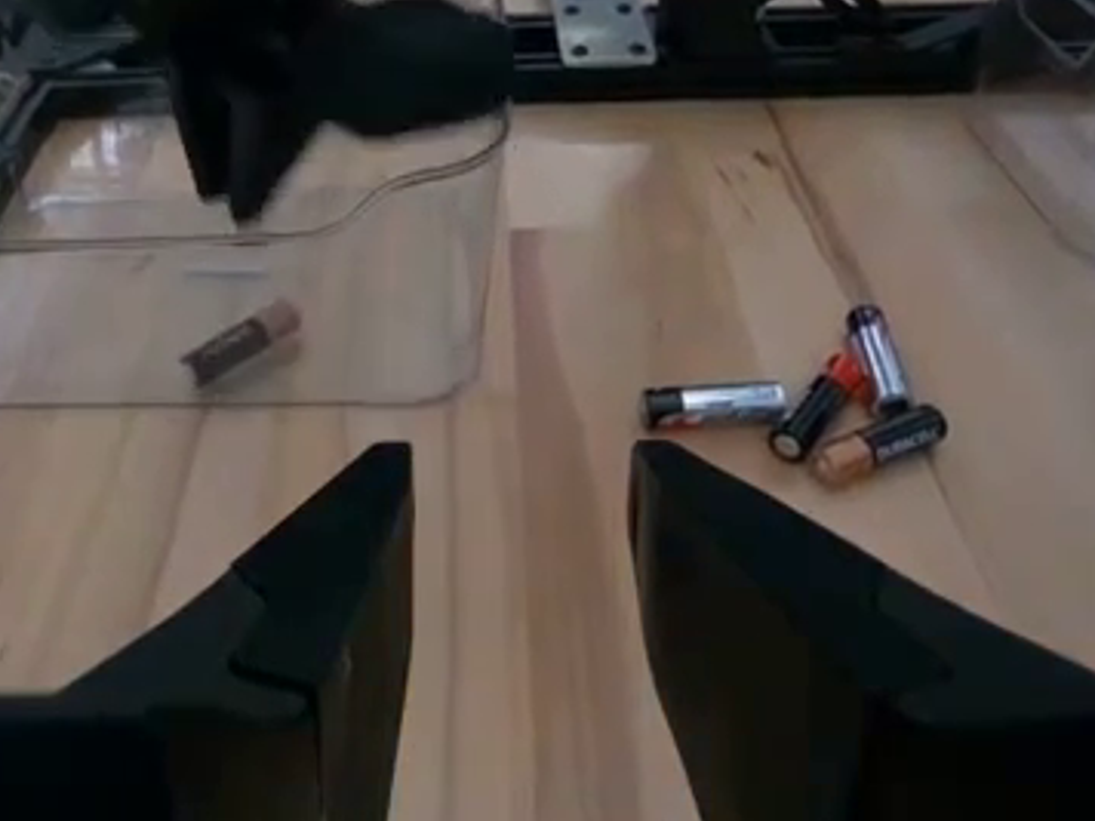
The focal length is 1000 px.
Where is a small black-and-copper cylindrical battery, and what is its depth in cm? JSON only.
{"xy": [902, 432], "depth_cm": 33.2}
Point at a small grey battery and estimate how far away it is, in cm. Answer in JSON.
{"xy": [868, 336], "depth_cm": 36.8}
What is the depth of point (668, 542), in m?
0.090
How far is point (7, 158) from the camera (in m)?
0.492
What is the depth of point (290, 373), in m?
0.364
